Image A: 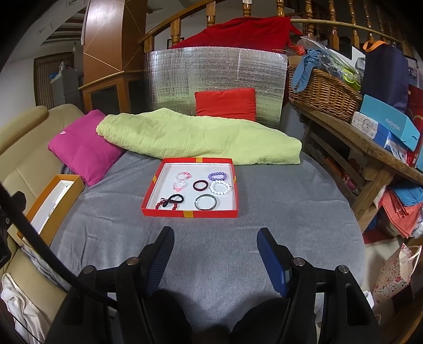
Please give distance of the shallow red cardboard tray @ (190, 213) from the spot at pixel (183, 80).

99.1 centimetres

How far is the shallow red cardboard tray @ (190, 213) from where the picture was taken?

41.6 centimetres

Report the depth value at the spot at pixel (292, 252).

34.0 centimetres

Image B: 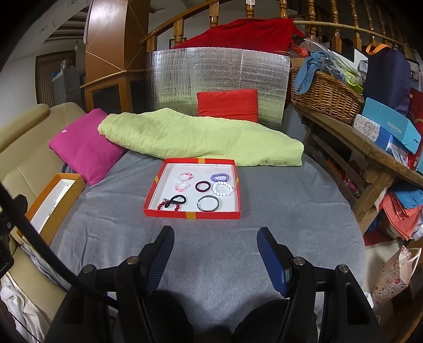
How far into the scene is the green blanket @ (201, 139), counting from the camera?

63.4 centimetres

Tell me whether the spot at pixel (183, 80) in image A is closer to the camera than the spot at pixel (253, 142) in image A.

no

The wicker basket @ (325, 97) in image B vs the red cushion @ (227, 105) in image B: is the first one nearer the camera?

yes

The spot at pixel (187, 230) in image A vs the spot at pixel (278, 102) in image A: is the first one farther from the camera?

no

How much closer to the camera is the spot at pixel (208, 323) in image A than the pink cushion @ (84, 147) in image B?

28.9 centimetres

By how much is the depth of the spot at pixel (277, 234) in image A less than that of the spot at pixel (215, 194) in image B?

10.9 centimetres

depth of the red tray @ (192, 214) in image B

41.3 centimetres

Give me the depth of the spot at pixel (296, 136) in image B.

114.9 centimetres

